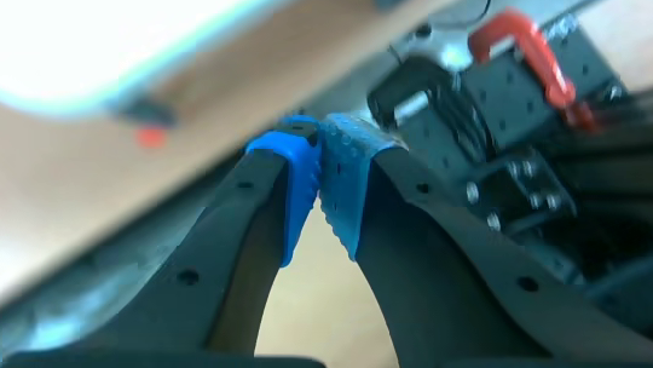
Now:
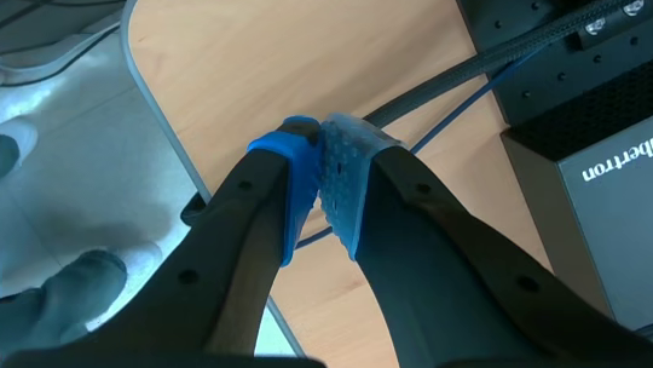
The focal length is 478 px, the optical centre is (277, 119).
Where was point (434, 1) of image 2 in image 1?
hidden
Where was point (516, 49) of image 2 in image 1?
hidden
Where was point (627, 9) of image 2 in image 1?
hidden
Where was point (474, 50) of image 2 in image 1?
hidden
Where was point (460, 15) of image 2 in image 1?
hidden
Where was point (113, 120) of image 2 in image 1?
hidden
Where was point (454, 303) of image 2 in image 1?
on the gripper
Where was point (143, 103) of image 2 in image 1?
hidden
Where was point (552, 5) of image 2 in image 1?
[574, 260]
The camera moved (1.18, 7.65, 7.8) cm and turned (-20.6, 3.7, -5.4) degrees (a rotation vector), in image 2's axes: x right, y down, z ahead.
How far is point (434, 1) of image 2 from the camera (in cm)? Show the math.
Match in image 1: hidden, so can't triangulate
Estimated depth ≈ 35.9 cm
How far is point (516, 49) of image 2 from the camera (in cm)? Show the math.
Match in image 1: hidden, so can't triangulate
Estimated depth ≈ 31.8 cm
